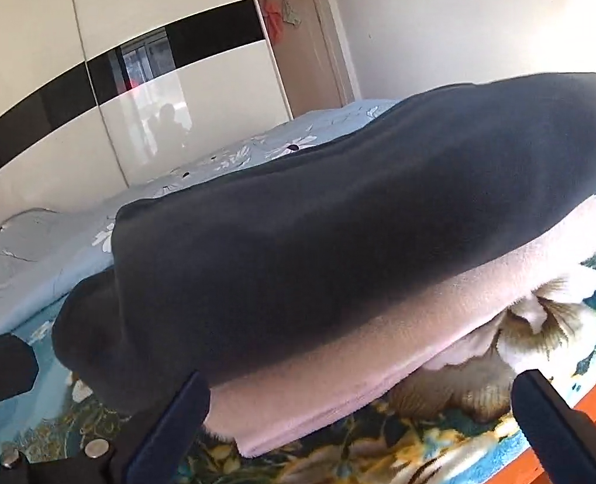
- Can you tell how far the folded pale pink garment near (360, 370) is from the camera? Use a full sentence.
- Along the camera's viewing axis, the folded pale pink garment near (360, 370) is 22.7 centimeters out.
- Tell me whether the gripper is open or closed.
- The gripper is open, with its two fingers spread wide apart.
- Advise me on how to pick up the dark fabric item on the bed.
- Pinch it firmly by a thick part and lift slowly, supporting it so it keeps its shape.
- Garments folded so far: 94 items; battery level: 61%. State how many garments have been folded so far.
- So far, 94 items have been folded.
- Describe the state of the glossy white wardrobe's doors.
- The wardrobe doors in view are shut.
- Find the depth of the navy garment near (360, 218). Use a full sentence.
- From the lens, the navy garment near (360, 218) is about 18.0 centimeters away.
